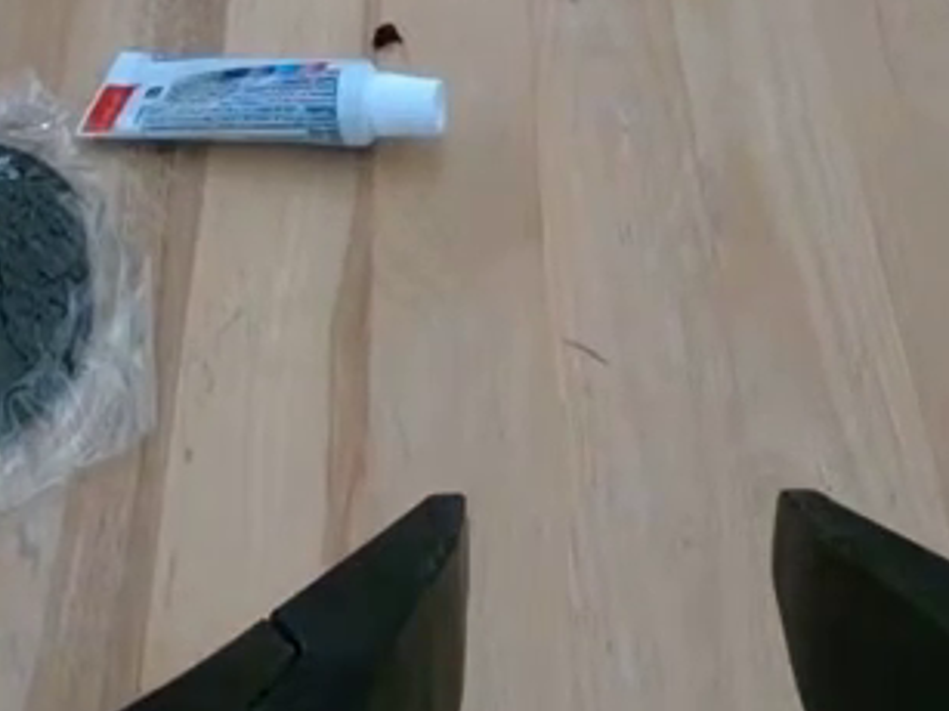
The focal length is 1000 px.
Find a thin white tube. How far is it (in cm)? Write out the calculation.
Pixel: (264, 106)
Endpoints: (98, 95), (447, 104)
Size in pixels = √((447 - 98)² + (104 - 95)²) = 349 px
Physical size ≈ 10.4 cm
Depth = focal length · physical size / size in pixels = 1000 · 10.4 / 349 = 29.8 cm
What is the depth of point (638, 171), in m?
0.289
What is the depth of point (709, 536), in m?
0.236
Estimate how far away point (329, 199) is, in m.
0.279
